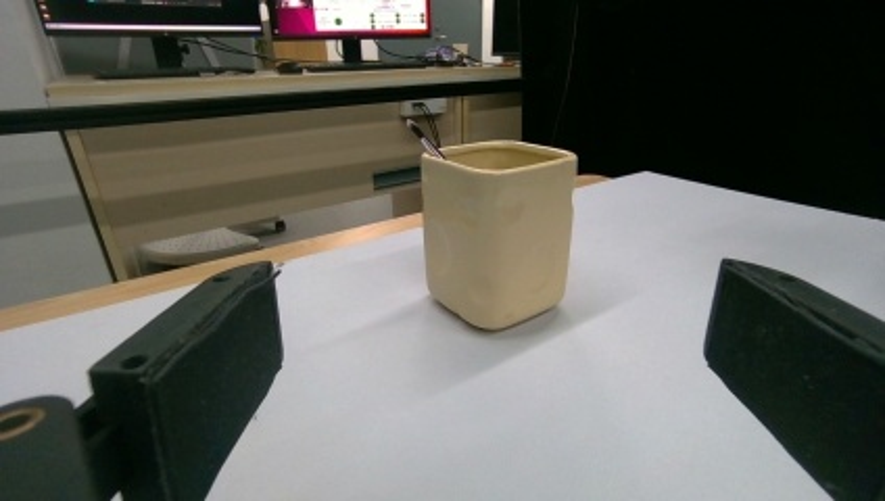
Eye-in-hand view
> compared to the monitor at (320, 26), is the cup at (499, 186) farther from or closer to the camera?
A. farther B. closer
B. closer
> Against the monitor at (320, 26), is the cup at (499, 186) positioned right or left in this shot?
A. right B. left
A. right
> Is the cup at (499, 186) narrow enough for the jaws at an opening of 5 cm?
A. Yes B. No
B. No
